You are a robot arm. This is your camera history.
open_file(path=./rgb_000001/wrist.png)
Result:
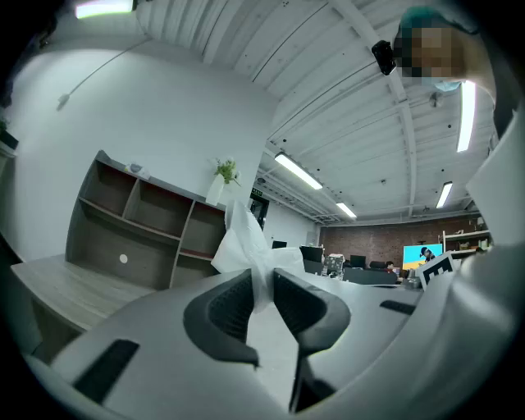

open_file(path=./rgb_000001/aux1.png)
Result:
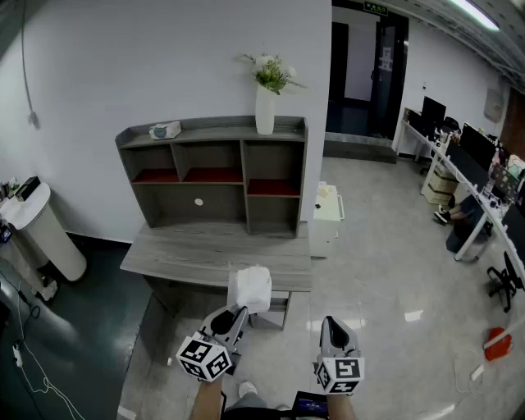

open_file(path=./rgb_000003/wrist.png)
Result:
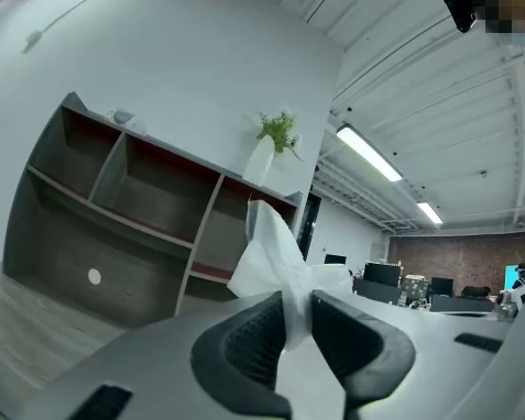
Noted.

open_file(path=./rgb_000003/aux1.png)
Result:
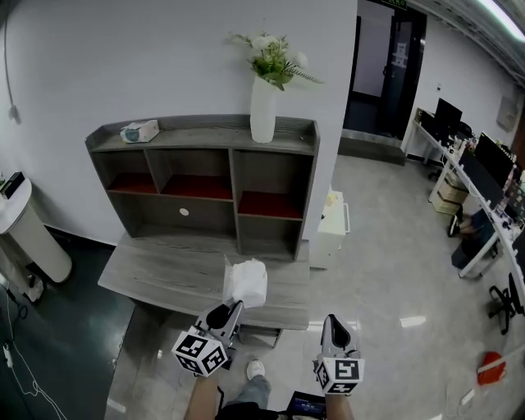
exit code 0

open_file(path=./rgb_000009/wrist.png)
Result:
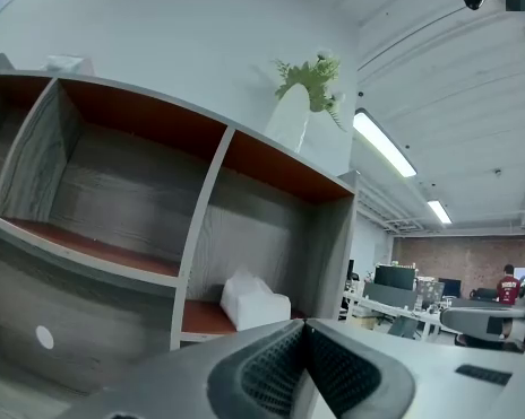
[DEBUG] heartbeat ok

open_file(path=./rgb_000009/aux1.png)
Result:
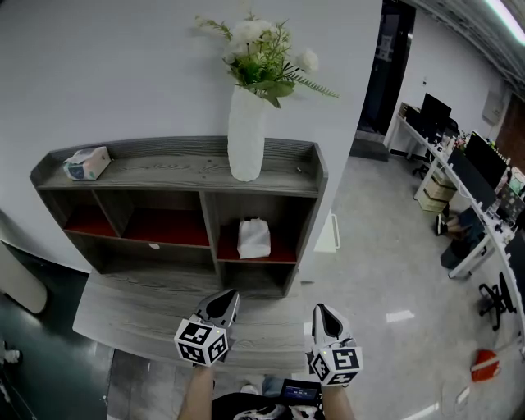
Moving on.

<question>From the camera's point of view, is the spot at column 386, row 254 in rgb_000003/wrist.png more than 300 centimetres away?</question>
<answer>yes</answer>
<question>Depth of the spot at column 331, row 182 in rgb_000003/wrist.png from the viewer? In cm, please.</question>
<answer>Maybe 340.1 centimetres.</answer>
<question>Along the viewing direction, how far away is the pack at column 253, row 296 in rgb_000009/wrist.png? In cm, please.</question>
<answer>22.3 centimetres from the camera.</answer>
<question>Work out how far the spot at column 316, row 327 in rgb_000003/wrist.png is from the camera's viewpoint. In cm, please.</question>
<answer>The depth is 9.1 centimetres.</answer>
